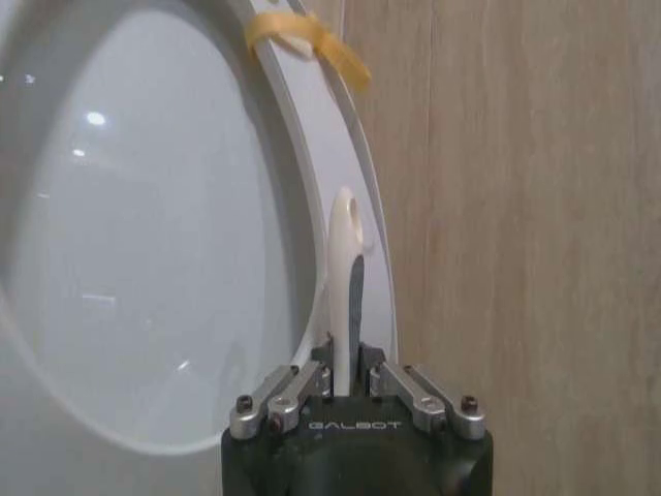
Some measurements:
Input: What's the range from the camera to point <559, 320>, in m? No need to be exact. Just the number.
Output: 0.44
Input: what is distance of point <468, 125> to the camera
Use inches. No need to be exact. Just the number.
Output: 22
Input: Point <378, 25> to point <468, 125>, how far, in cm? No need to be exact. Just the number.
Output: 31
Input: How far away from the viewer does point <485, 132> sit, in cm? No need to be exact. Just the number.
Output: 55
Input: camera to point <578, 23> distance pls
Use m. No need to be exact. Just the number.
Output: 0.48
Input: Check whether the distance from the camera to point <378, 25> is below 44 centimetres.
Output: No
